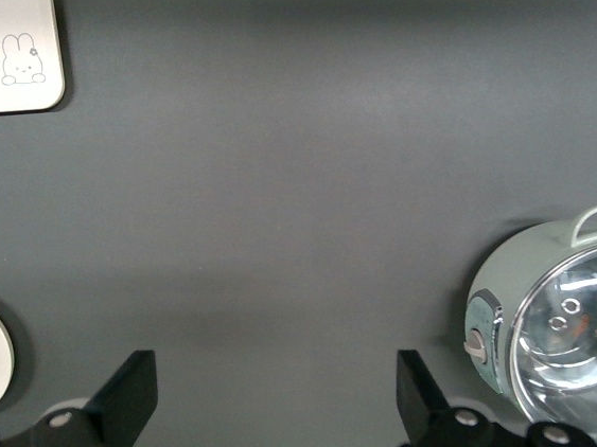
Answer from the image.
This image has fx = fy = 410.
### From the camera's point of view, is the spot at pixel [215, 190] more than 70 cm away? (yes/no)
no

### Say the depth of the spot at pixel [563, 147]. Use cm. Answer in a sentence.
The spot at pixel [563, 147] is at a depth of 52.4 cm.

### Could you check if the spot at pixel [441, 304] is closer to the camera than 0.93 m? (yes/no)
yes

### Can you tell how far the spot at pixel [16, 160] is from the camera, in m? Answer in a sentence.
The z-distance from the camera to the spot at pixel [16, 160] is 0.551 m.

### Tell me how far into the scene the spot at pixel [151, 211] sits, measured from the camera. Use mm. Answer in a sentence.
The spot at pixel [151, 211] sits 556 mm from the camera.

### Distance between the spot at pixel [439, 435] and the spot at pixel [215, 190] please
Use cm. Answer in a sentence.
The vector from the spot at pixel [439, 435] to the spot at pixel [215, 190] has a length of 48.1 cm.

